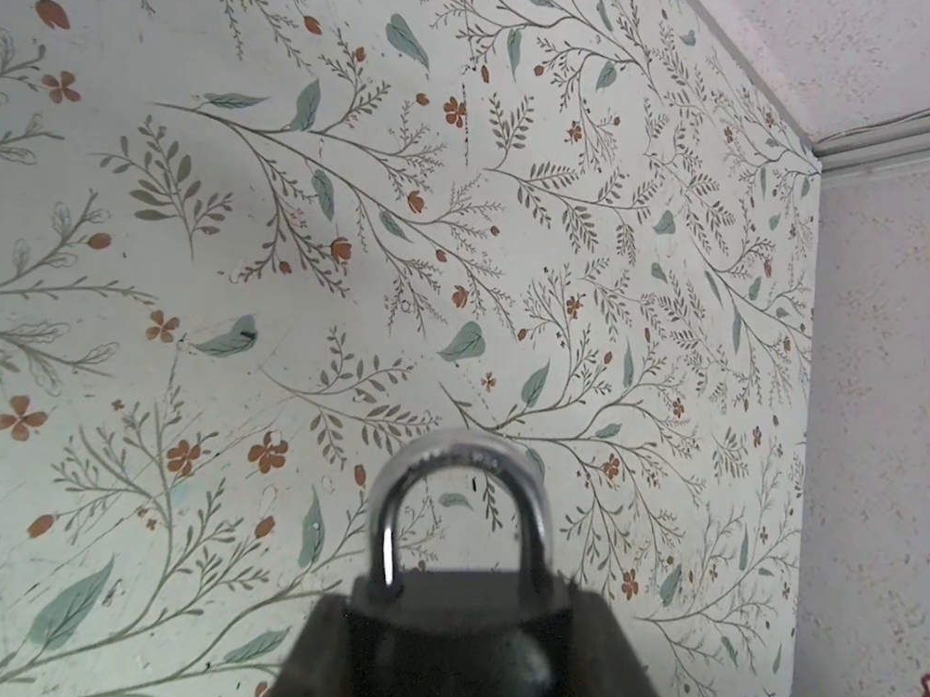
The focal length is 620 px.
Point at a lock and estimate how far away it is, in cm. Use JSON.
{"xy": [458, 638], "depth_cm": 8.4}
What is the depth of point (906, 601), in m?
0.56
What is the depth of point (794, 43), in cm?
63.4
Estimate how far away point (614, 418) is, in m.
0.43
